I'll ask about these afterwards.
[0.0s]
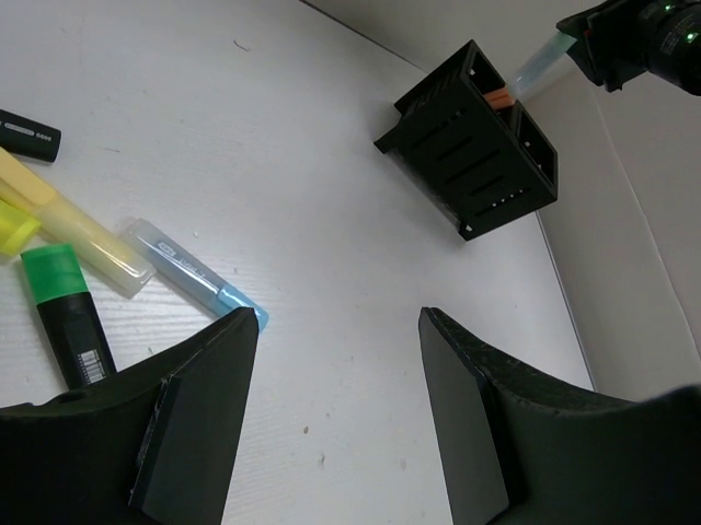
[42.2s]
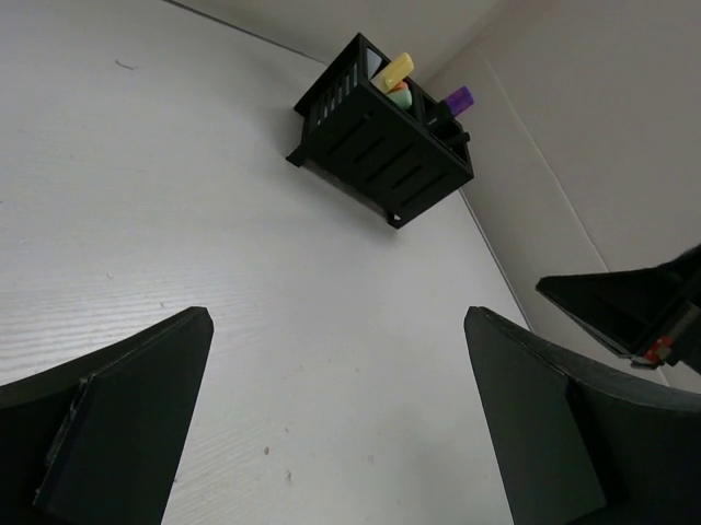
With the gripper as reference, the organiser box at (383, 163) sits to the right.
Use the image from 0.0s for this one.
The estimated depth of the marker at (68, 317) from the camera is 239 mm.
